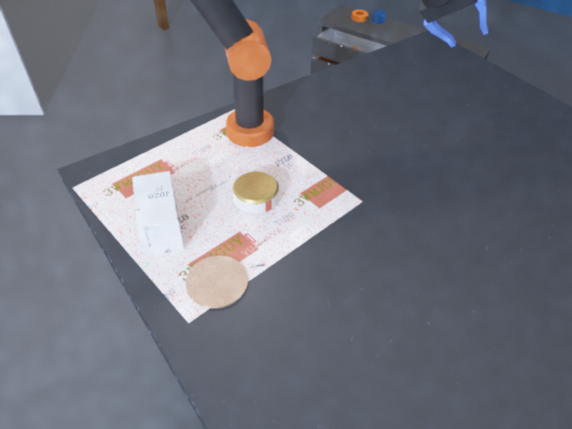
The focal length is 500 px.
> Compute the depth of the coaster located at (216, 281) in camera coordinates. No need to be exact. Reply in plain English.
The depth is 80 centimetres.
> Not the pixel distance, the real one: how far is the coaster located at (216, 281) from the box located at (156, 214)? No need to be exact. Reply in plain English.
Looks like 15 centimetres.
> Estimate how far from the lens the can located at (256, 192) is. No need to be exact. Reply in plain English.
I'd estimate 89 centimetres.
> Tell me the distance between the spot at pixel (440, 46) and the can located at (256, 192). No need to be exact. Reply in plain English.
Roughly 76 centimetres in a straight line.
